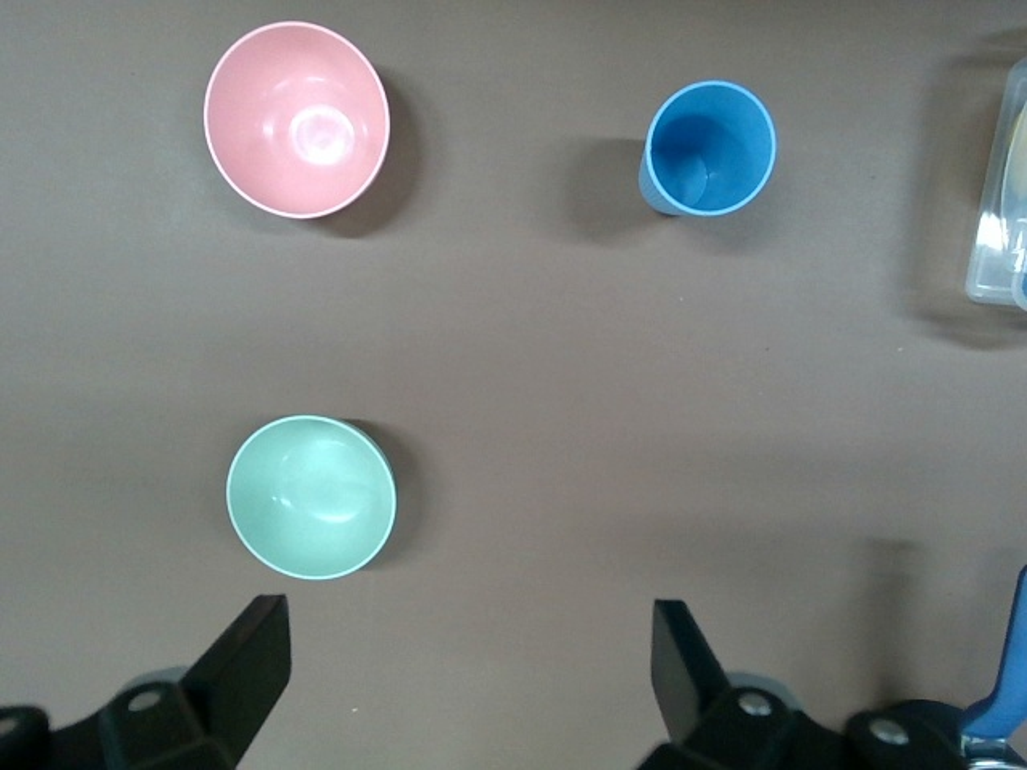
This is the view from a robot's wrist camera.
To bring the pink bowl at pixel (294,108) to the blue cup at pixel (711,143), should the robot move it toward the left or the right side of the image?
right
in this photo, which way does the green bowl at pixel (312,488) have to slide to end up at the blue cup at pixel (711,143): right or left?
right
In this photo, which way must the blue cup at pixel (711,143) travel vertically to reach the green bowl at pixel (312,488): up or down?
down
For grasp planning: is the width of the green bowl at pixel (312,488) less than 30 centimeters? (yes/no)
yes
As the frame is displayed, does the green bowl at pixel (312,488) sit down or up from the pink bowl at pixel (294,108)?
down
